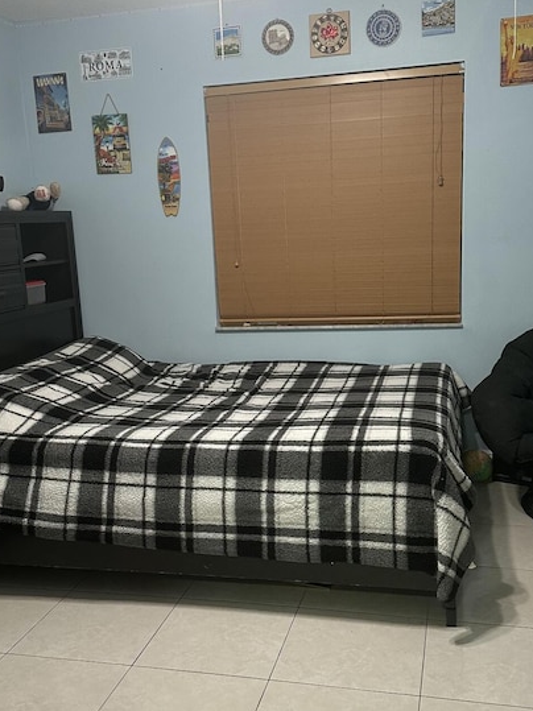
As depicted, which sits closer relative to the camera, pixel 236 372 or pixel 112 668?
pixel 112 668

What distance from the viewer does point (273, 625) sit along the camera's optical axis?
2.63m

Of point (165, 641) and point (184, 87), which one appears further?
point (184, 87)

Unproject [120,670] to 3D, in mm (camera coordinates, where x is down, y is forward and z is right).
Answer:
(999, 2385, -462)

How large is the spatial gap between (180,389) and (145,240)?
39.7 inches

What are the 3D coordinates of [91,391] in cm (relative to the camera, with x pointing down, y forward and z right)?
(17, 358, -82)

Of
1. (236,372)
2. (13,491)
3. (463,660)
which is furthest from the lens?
(236,372)

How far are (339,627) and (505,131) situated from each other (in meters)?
2.60

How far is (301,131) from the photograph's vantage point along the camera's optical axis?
13.4 feet

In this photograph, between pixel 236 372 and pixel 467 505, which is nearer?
pixel 467 505

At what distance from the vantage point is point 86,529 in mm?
2787

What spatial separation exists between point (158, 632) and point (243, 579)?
344mm

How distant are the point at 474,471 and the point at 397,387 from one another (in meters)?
0.70

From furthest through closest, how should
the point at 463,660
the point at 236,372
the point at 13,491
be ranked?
the point at 236,372 > the point at 13,491 > the point at 463,660

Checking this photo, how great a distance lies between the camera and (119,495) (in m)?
2.77

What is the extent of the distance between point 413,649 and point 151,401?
173 cm

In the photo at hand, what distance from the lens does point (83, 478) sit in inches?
111

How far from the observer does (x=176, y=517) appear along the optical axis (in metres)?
2.72

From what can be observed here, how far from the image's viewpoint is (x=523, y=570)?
9.63 ft

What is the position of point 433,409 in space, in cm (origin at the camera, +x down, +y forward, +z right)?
(22, 309, 67)

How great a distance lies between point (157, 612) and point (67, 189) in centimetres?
266

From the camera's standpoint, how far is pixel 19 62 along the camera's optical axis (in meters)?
4.38

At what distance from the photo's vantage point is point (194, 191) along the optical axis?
4.29 meters
